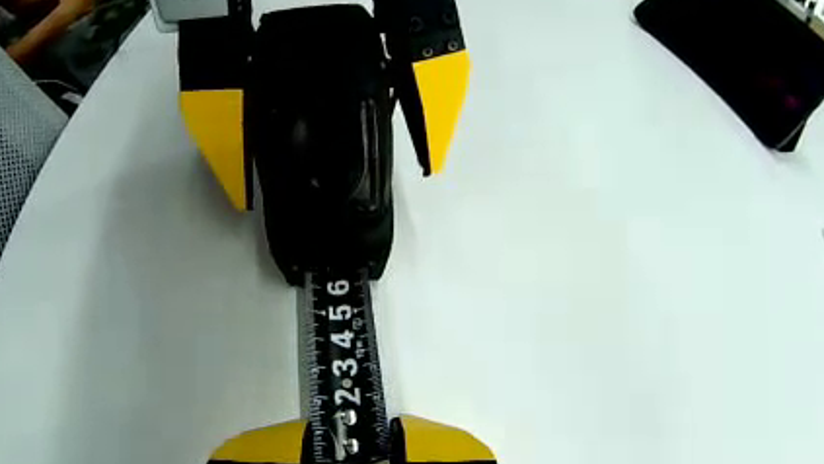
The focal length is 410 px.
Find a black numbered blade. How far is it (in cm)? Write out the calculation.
Position in the image: (337, 320)
Edges: (306, 373), (378, 363)
Size in pixels = √((378 − 306)² + (373 − 363)²) = 73 px
Real size ≈ 2.3 cm
Depth = focal length × real size ÷ size in pixels = 410 × 2.3 ÷ 73 = 12.9 cm
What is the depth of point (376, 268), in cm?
15.3
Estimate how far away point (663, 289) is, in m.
0.145
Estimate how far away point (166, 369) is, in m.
0.141
